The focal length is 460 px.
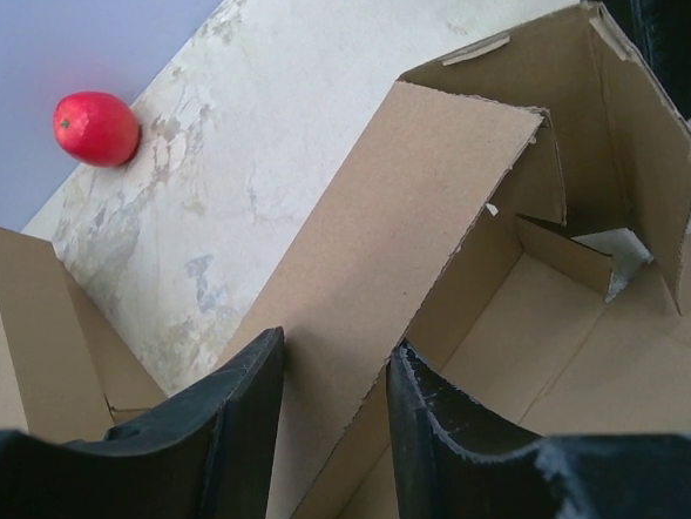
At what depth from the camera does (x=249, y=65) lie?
0.47 m

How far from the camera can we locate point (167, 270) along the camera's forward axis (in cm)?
44.3

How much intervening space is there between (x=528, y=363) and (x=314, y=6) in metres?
0.38

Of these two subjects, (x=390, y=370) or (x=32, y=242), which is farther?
(x=32, y=242)

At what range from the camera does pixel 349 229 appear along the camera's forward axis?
152 mm

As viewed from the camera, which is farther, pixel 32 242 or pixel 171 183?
pixel 171 183

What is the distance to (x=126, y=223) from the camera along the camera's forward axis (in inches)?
19.21

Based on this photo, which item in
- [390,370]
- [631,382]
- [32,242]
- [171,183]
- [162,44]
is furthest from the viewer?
[162,44]

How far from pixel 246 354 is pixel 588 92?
13.7cm

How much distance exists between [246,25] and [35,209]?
34.6cm

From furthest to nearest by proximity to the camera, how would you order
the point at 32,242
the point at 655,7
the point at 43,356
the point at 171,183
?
the point at 171,183
the point at 32,242
the point at 43,356
the point at 655,7

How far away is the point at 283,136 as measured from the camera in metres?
0.42

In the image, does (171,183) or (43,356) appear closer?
(43,356)

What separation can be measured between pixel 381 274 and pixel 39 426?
274mm

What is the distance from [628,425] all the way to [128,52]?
56.7 centimetres

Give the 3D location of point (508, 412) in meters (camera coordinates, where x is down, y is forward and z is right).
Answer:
(0.095, 0.278, 0.101)

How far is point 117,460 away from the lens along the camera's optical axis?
44mm

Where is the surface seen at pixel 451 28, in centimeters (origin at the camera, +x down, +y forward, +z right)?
(-18.7, 36.8, 8.6)

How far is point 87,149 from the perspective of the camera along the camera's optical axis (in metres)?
0.47

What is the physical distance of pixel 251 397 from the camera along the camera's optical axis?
97mm

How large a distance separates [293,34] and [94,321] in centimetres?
33.6

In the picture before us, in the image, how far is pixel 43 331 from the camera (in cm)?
34.8

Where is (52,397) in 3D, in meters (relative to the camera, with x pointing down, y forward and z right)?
(0.094, 0.313, -0.199)
